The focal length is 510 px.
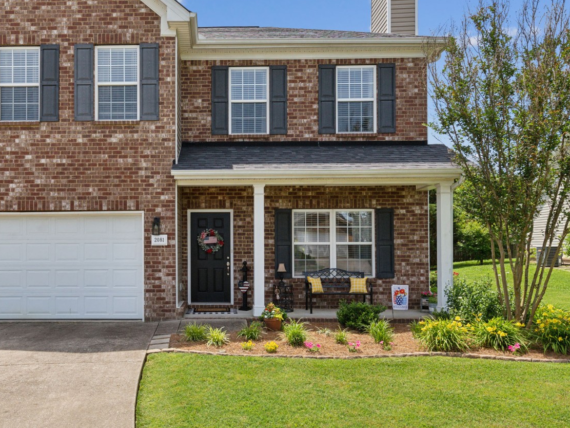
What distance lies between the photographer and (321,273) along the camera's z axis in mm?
11186

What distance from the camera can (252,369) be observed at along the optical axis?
6599 mm

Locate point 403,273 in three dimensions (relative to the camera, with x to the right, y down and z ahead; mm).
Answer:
(2506, 1300, 11771)

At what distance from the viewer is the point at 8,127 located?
30.8 ft

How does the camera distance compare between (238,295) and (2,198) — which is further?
(238,295)

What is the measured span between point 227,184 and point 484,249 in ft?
57.9

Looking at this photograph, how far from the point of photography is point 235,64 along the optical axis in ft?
37.8

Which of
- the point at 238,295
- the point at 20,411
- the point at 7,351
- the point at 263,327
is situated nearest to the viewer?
the point at 20,411

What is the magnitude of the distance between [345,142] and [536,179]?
437 centimetres

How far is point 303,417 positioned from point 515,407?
2.22 metres

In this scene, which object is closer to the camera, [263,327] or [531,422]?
[531,422]

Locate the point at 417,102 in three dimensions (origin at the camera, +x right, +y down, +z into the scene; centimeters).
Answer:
(290, -252, 1217)

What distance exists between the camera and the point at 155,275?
9.84 m

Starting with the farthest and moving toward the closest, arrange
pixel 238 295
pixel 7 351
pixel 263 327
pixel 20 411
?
pixel 238 295, pixel 263 327, pixel 7 351, pixel 20 411

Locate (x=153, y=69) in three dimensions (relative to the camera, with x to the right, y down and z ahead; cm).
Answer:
(-264, -288, 981)

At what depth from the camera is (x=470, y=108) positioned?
851cm

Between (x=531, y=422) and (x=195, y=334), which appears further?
(x=195, y=334)

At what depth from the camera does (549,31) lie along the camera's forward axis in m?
8.28

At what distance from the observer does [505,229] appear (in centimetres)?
874

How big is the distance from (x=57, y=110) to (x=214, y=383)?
658 centimetres

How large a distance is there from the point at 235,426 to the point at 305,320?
549cm

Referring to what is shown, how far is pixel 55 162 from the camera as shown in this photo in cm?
949

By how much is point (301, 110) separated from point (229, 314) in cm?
486
